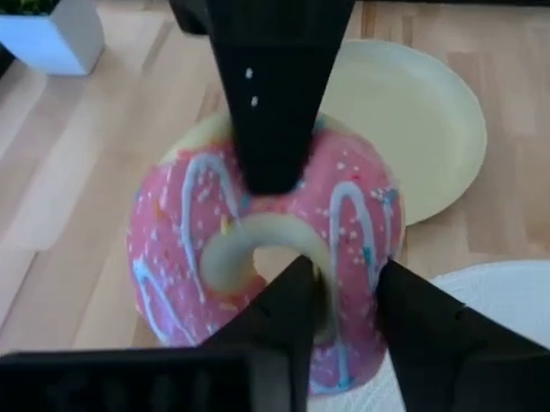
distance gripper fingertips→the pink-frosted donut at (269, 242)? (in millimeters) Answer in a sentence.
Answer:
Right now, the pink-frosted donut at (269, 242) is 26 mm from the gripper tips.
